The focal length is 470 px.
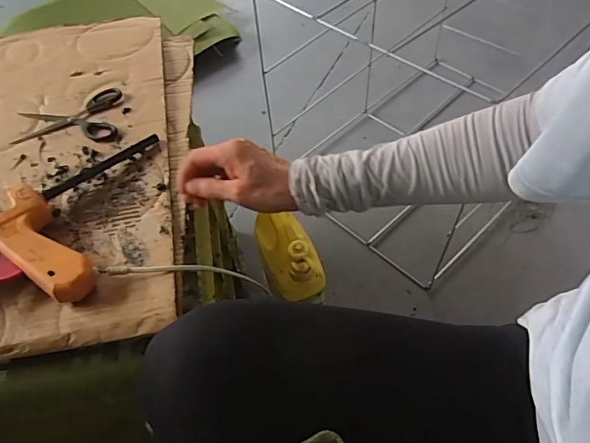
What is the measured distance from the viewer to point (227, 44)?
1275 mm

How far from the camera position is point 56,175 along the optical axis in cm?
56.6

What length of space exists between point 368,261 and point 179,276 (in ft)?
1.56

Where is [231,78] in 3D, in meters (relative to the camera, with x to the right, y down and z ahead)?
(-0.168, -0.374, 1.249)

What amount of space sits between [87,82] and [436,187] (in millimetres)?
518

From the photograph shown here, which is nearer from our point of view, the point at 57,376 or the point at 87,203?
the point at 57,376

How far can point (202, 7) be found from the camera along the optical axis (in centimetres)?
144.9

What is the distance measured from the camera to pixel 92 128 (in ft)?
1.99

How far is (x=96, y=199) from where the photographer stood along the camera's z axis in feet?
1.77

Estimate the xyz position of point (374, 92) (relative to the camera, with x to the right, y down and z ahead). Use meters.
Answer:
(0.186, -0.300, 1.109)

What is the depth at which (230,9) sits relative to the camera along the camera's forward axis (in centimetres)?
142.4

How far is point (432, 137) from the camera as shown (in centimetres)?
42.4

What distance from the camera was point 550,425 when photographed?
315mm

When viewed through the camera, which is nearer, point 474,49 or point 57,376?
point 57,376

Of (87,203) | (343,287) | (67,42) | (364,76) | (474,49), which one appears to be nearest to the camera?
(87,203)

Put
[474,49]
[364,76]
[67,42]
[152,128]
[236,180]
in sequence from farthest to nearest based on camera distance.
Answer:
[474,49] > [364,76] > [67,42] > [152,128] > [236,180]

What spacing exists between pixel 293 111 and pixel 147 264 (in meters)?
0.86

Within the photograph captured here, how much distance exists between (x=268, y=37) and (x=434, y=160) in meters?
0.87

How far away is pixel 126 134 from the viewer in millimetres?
600

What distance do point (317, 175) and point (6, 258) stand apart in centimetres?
31.9

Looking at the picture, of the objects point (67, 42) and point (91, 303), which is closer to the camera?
point (91, 303)

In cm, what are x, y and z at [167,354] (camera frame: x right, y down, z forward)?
(-9.1, 9.5, 32.7)

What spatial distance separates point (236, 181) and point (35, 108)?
39.0 cm
